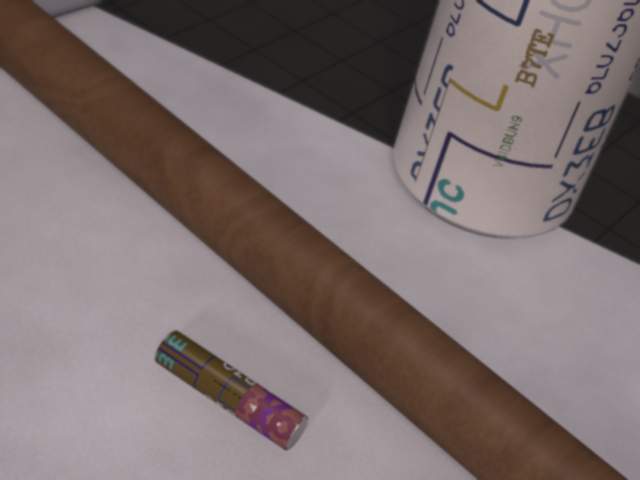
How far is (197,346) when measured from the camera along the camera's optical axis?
30.1 centimetres

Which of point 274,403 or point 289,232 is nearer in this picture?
point 274,403

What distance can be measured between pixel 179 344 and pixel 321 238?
0.052 m

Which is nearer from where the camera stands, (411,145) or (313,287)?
(313,287)

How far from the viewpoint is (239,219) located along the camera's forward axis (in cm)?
32.3

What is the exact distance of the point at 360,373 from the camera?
1.004 feet

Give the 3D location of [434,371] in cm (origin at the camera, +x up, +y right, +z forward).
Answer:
(-3.4, 3.0, 29.3)

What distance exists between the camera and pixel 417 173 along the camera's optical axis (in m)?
0.373

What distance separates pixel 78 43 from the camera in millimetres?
368

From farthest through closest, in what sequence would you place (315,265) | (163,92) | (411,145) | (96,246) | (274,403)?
1. (163,92)
2. (411,145)
3. (96,246)
4. (315,265)
5. (274,403)

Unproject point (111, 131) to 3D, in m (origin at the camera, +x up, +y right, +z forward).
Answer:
(0.034, -0.064, 0.347)

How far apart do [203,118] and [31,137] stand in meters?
0.060

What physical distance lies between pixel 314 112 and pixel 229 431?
15.2 centimetres

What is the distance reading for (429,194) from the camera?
1.220 feet

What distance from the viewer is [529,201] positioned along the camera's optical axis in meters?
0.363

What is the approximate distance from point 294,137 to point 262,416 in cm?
13.5

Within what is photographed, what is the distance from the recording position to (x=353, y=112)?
419mm
